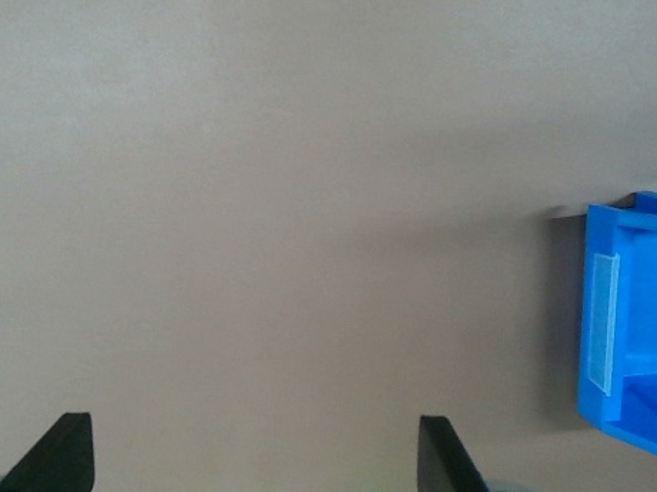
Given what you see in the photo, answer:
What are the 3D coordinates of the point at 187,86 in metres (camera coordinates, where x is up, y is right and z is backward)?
(0.161, -0.142, -0.547)

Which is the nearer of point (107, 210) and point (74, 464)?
point (74, 464)

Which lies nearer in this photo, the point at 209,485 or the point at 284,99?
the point at 284,99

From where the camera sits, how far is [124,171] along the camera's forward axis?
0.561 meters

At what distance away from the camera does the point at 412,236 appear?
1.977 feet

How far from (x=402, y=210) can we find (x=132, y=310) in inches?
12.32

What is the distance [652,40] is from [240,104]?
41.9 centimetres

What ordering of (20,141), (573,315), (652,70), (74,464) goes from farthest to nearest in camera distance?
(573,315), (652,70), (20,141), (74,464)

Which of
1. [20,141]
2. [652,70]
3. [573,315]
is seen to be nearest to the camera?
[20,141]

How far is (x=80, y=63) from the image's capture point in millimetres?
533

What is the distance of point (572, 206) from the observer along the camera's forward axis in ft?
1.997

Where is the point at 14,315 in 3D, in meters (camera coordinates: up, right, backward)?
(-0.078, -0.347, -0.588)

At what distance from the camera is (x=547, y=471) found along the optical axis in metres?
0.685

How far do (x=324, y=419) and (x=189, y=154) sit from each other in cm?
33.8

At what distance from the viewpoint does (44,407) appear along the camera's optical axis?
2.018ft

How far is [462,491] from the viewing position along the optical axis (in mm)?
117

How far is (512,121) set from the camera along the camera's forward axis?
583mm

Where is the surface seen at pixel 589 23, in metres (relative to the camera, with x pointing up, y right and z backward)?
(0.222, 0.259, -0.565)

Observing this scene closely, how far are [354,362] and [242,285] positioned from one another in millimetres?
156

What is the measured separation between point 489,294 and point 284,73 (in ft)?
1.067

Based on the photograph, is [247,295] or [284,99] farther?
[247,295]

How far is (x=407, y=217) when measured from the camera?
0.598m

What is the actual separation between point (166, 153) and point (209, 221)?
0.273 feet
